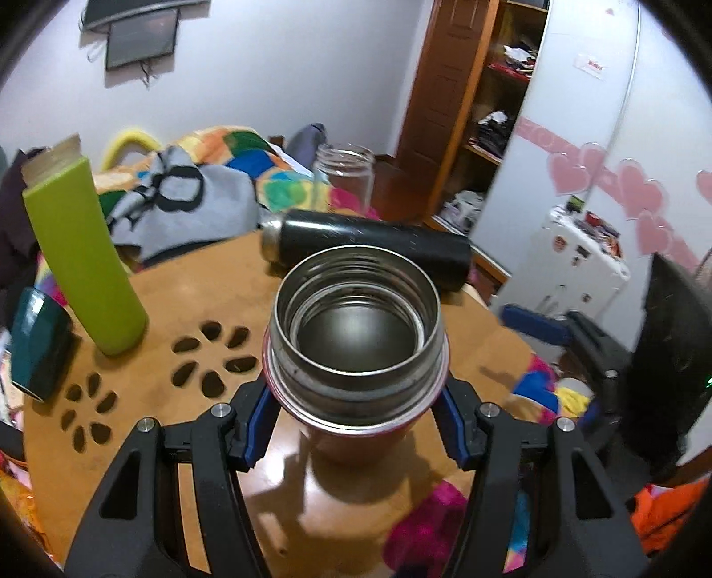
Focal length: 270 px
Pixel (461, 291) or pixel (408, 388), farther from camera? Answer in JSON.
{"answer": "pixel (461, 291)"}
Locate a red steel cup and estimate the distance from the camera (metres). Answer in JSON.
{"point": [356, 320], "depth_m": 0.114}
